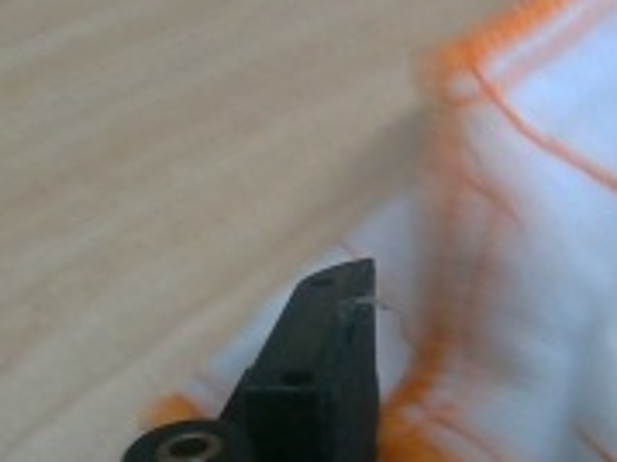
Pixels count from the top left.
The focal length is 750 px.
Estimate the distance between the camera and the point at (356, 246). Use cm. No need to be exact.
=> ~15 centimetres
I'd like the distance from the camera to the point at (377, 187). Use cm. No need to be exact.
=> ~15 centimetres
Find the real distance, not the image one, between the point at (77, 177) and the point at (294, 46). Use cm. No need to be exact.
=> ~6 centimetres
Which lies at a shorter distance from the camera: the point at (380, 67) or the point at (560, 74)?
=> The point at (560, 74)
